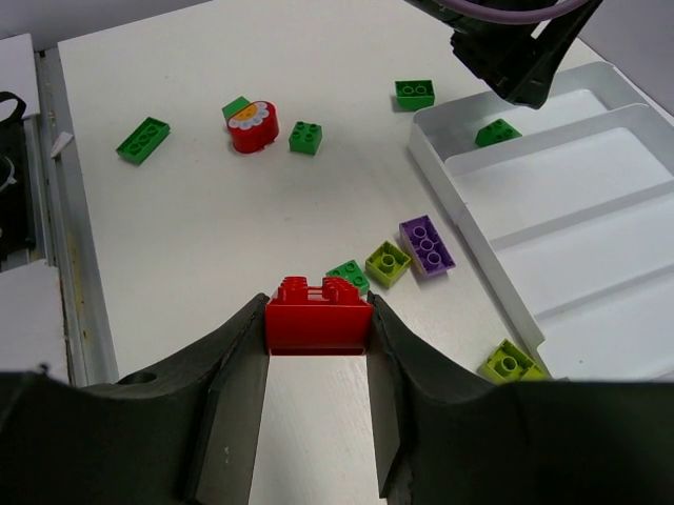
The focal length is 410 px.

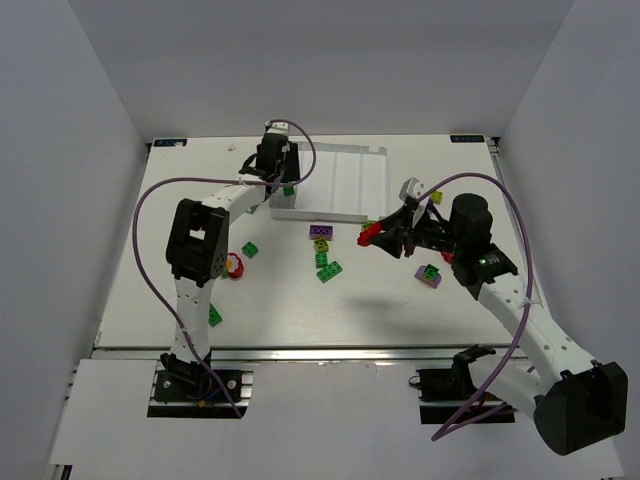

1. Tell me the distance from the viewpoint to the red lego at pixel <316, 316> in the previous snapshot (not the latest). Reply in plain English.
I'd say 5.1 inches.
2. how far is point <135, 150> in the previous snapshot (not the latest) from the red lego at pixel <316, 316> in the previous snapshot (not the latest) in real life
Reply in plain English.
Best guess: 18.0 inches.
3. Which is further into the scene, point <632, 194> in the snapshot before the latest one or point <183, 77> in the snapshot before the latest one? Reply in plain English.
Probably point <183, 77> in the snapshot before the latest one.
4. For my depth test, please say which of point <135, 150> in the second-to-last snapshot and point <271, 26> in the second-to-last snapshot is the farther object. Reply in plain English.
Point <271, 26> in the second-to-last snapshot is the farther one.
